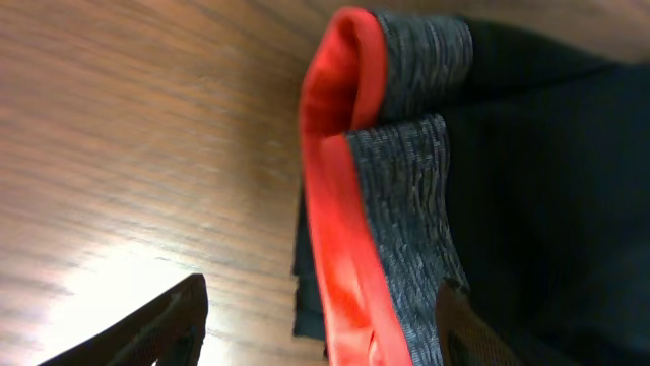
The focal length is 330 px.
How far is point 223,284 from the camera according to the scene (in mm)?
161

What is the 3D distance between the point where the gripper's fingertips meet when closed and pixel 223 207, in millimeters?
81

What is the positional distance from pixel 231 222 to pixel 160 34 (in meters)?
0.089

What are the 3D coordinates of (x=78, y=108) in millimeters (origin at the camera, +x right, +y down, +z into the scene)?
(-103, -31, 139)

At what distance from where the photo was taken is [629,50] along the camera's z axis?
0.665ft

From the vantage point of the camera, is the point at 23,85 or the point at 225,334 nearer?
the point at 23,85

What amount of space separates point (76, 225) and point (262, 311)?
0.307ft

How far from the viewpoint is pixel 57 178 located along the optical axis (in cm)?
14.0

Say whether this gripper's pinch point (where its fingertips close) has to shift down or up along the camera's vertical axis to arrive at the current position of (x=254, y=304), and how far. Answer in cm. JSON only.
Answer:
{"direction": "down", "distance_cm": 2.7}

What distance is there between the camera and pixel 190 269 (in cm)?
15.6

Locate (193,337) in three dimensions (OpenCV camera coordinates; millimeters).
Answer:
(-33, 40, 84)

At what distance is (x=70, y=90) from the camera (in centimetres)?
13.7

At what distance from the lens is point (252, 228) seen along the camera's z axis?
161 mm

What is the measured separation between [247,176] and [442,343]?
10.8cm

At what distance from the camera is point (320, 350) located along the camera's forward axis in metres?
0.176

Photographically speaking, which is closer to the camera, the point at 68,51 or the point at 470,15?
the point at 68,51

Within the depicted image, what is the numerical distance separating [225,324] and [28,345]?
0.273 ft

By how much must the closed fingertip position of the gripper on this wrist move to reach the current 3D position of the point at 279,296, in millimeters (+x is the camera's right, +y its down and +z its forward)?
(-21, 24, 73)

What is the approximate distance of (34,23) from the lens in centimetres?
13.2

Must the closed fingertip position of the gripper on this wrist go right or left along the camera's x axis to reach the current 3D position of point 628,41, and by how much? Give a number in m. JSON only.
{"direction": "right", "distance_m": 0.189}

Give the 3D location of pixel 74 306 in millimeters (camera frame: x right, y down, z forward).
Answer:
(-111, 56, 146)

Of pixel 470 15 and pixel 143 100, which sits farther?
pixel 470 15

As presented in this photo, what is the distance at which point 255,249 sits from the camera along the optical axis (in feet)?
0.533

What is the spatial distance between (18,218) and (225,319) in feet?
0.327

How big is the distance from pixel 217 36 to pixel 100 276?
0.396ft
